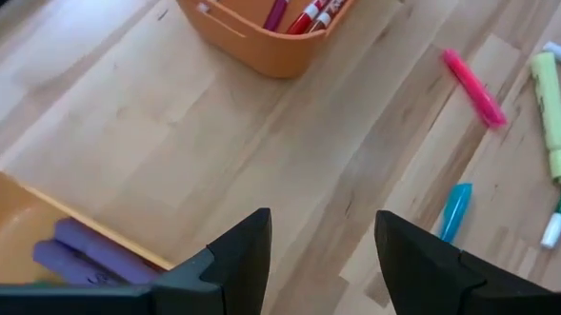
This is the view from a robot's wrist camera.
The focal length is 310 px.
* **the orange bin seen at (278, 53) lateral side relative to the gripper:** left
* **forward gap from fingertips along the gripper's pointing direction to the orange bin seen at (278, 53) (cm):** 13.6
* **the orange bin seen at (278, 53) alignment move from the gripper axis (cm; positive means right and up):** [-2.7, 6.0]
